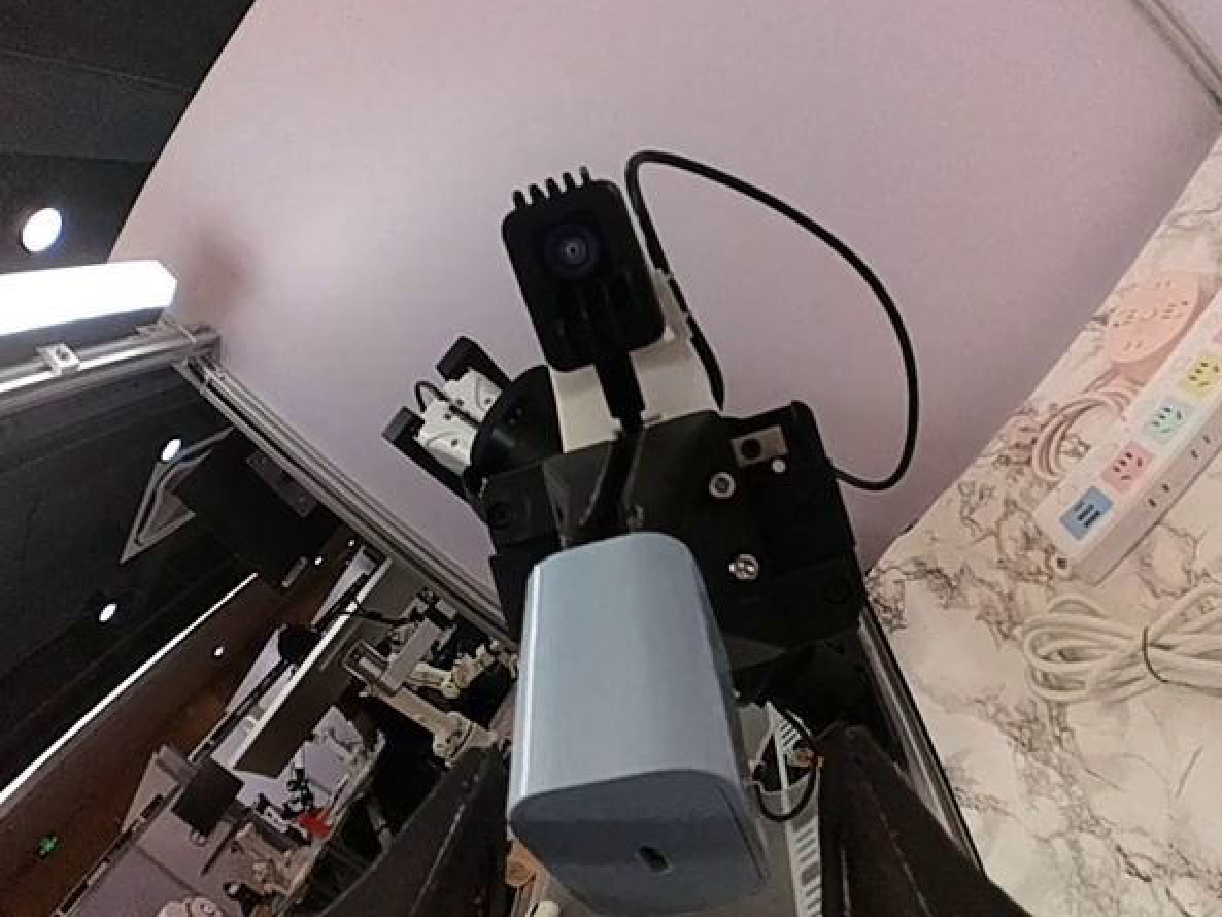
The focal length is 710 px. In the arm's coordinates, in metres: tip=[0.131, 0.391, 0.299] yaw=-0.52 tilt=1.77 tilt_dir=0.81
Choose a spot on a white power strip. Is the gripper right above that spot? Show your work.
White power strip: pixel (1115, 495)
Going straight down, the gripper lands at: (651, 778)
Error right in the picture ≈ 0.165 m
Error up in the picture ≈ 0.291 m
Picture right, in the arm's axes = (cos(yaw), sin(yaw)) = (cos(-0.52), sin(-0.52)) = (0.868, -0.497)
Picture up, in the arm's axes = (-sin(yaw), cos(yaw)) = (0.497, 0.868)
Move = error right × picture right + error up × picture up = 0.165 × (0.868, -0.497) + 0.291 × (0.497, 0.868) = (0.288, 0.171) m
Target = tip + move = (0.131, 0.391) + (0.288, 0.171) = (0.419, 0.562) m
Length of the move = √(0.288² + 0.171²) = 0.335 m
Lined up (within 0.02 m)? 0.335 ≥ 0.02, so no
